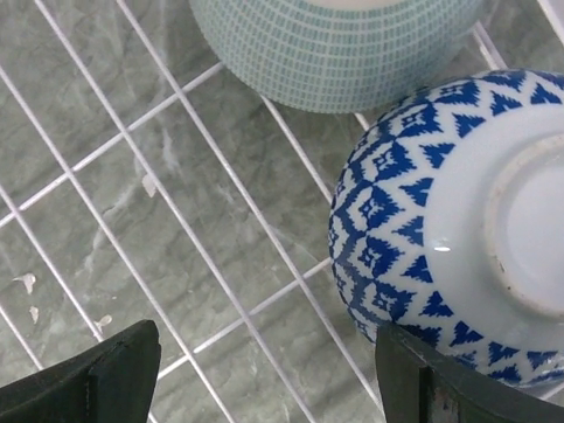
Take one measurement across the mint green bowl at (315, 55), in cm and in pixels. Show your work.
Real size: about 8.3 cm
Edges: (218, 56), (452, 56)
Size in pixels = 452 - 218 = 234 px
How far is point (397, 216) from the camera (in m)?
0.131
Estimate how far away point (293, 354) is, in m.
0.225
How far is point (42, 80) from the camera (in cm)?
21.8
